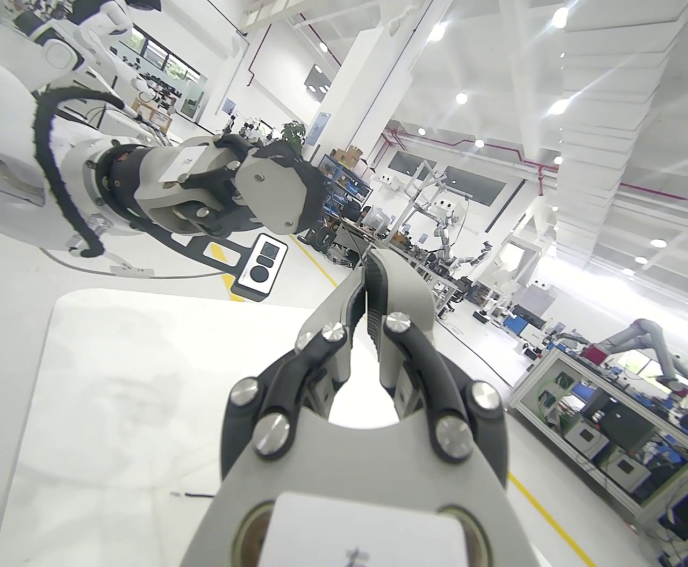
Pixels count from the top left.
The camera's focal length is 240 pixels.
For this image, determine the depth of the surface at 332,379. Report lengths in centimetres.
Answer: Around 8.2 cm.
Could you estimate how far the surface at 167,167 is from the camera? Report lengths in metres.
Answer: Around 0.171 m.
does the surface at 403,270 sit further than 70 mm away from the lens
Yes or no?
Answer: Yes.
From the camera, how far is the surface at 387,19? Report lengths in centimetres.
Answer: Around 464.6 cm.
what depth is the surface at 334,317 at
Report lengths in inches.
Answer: Around 3.7 in.
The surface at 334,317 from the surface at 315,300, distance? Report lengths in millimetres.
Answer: Around 2511 mm.
